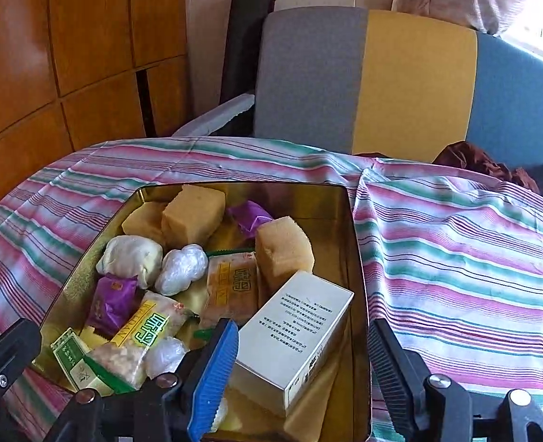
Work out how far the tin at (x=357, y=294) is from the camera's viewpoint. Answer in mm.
Seen from the camera, the tin at (x=357, y=294) lies at a depth of 224 millimetres.
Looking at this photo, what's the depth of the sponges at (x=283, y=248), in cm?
Seen from the camera, the sponges at (x=283, y=248) lies at a depth of 24.1 centimetres.
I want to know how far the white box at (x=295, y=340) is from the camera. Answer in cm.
In camera coordinates, the white box at (x=295, y=340) has a depth of 17.5 centimetres.
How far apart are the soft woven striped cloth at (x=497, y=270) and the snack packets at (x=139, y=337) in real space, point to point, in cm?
distance from the soft woven striped cloth at (x=497, y=270) to the snack packets at (x=139, y=337) is roughly 40.1 centimetres
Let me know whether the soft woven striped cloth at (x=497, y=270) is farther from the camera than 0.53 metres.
Nope
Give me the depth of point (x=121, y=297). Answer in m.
The z-distance from the camera to point (x=121, y=297) is 0.243 metres.
